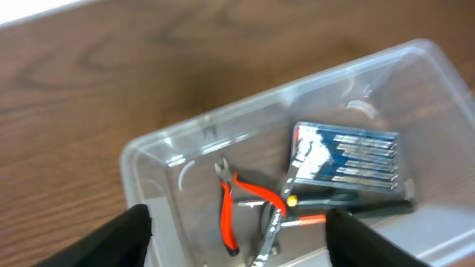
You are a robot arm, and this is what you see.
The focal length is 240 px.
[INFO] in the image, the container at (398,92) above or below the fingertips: Above.
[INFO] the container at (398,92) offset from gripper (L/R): Right: 7.5 inches.
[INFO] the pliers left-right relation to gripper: Left.
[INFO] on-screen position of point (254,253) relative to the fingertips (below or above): Below.
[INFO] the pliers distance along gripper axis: 6.8 inches.
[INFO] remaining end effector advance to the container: 8.2 inches.
